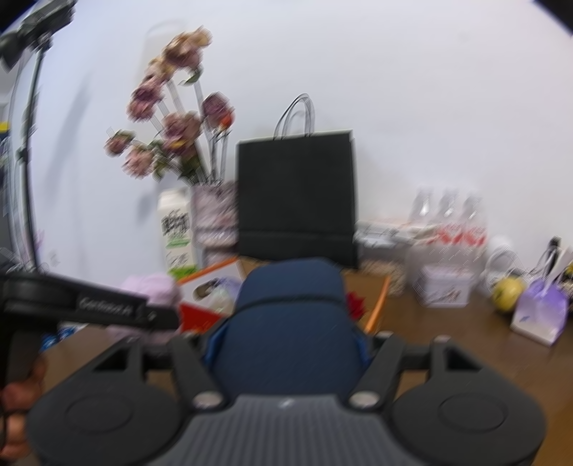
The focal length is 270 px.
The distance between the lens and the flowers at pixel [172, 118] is 43.8 cm.
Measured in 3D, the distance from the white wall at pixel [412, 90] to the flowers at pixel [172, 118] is 52.6 cm.
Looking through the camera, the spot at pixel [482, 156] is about 45.8 cm away.
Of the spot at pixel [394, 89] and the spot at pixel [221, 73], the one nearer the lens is the spot at pixel [394, 89].
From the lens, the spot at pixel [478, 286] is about 49.8 cm away.
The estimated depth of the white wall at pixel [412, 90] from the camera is 47.1 cm.
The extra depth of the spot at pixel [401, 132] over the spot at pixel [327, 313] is 39.8 cm.
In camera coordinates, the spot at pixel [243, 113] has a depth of 60.8 cm.
